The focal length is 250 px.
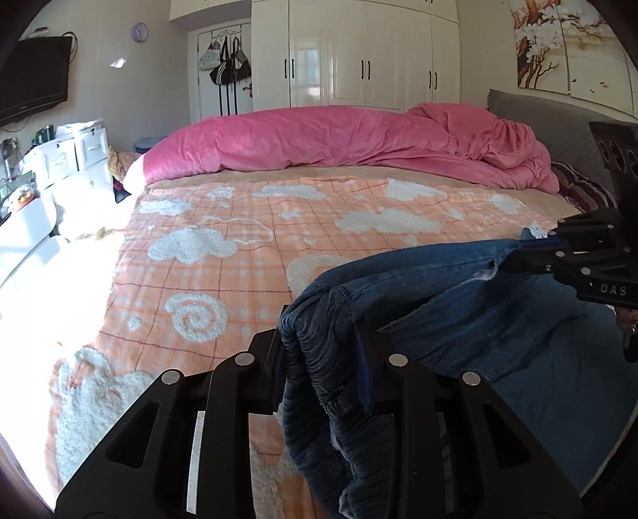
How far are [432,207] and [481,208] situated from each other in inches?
5.36

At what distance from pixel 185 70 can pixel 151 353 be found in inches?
136.44

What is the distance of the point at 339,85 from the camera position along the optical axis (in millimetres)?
2110

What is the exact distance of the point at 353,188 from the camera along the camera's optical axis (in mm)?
514

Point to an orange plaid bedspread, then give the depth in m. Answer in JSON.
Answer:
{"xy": [279, 239], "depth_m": 0.342}

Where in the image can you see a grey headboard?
[558,127]

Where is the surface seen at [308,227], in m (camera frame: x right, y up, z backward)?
(-0.016, 0.042, -0.373)

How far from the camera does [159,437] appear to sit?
4.0 centimetres

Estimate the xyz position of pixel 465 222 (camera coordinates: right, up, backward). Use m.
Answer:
(0.270, 0.060, -0.391)

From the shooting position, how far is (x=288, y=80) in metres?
2.050

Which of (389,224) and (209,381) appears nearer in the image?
(209,381)

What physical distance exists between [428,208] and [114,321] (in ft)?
1.729

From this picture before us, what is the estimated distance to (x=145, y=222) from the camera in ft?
1.284

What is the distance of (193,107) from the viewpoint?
2.513 m

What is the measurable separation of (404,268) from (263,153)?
657 millimetres

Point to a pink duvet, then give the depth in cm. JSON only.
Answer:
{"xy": [359, 143], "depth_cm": 71.3}

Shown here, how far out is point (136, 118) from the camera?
1.488m

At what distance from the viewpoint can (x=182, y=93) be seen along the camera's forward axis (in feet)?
7.258

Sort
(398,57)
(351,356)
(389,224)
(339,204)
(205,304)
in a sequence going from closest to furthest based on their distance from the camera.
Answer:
(351,356) → (205,304) → (389,224) → (339,204) → (398,57)

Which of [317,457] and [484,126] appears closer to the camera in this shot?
[317,457]
